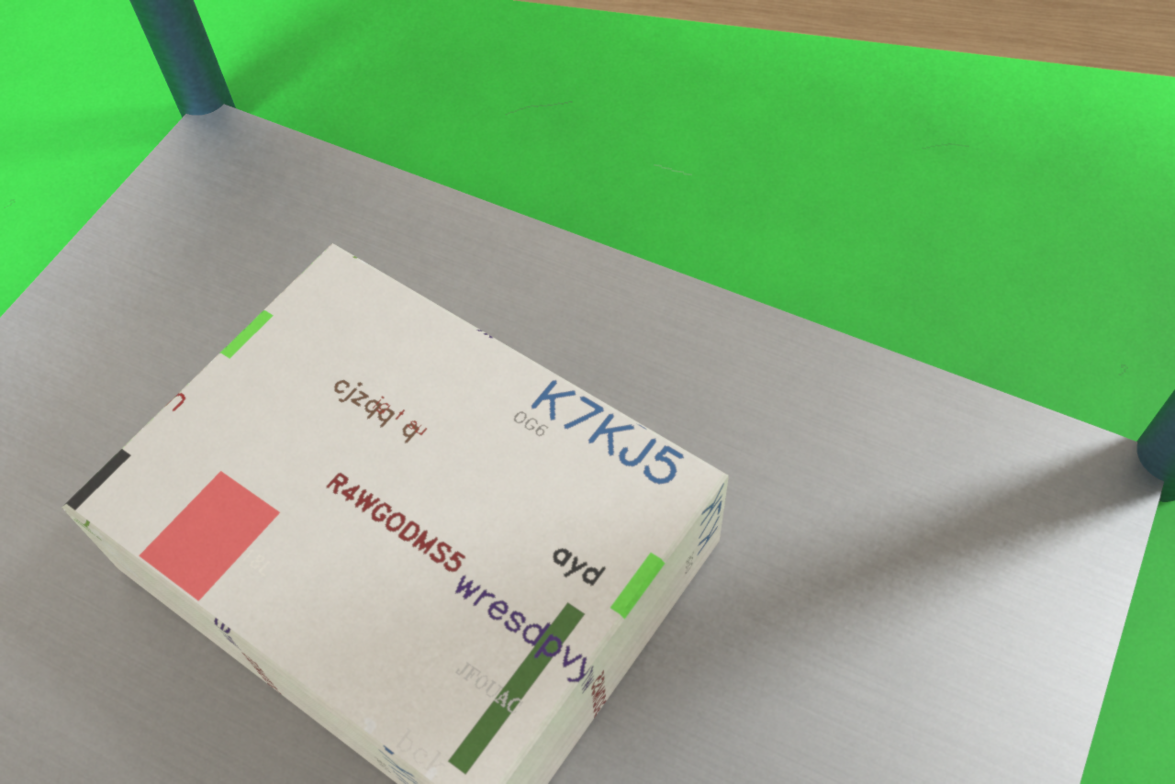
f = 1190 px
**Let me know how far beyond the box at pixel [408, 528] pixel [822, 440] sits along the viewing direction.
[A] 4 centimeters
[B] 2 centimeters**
[A]

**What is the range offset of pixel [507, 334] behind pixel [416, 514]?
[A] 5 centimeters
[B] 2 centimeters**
[A]

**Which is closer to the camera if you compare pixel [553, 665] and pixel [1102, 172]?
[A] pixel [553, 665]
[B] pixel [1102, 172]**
[A]

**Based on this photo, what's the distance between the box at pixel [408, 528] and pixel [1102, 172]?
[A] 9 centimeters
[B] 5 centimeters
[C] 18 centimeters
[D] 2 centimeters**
[C]

